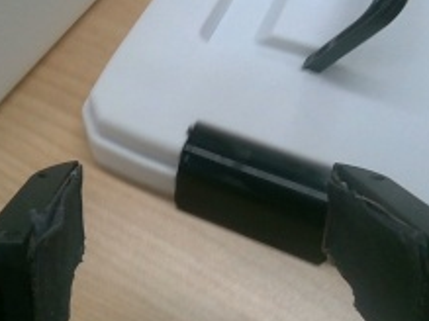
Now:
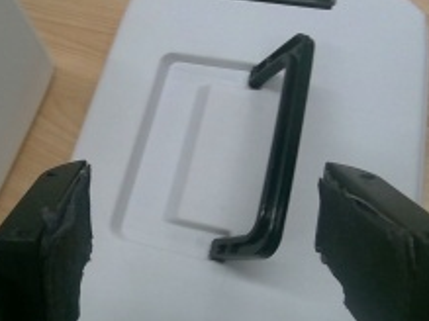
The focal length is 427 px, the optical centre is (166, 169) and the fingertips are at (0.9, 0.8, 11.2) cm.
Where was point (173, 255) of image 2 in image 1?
[263, 64]
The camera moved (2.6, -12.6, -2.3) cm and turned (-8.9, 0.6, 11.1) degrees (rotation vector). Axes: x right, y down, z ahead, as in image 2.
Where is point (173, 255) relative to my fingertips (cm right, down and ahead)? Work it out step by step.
In image 1: (263, 64)
Lens distortion: small
With the camera's turn undone = (263, 64) rotated by (8.9, -0.6, -11.1) degrees = (234, -27)
Disparity in y = -27 - 255 = -282 px
Pixels from centre = -27 - 169 = -196 px
Depth = (focal length * move down - pixels from centre * move ahead) / disparity = (427 * (-12.6) - (-196) * (-2.3)) / (-282) = (-5380.2 - 450.8) / (-282) = -5831 / (-282) = 20.7 cm
Right of the camera = (x - centre x) * depth / focal length = (173 - 166) * 20.7 / 427 = 0.3 cm
Down from the camera = (y - centre y) * depth / focal length = (255 - 169) * 20.7 / 427 = 4.2 cm
Offset = (right, down, depth) - fingertips = (0.3, 4.2, 20.7) - (0.9, 0.8, 11.2) = (-0.6, 3.4, 9.5) cm
Between the fingers? no
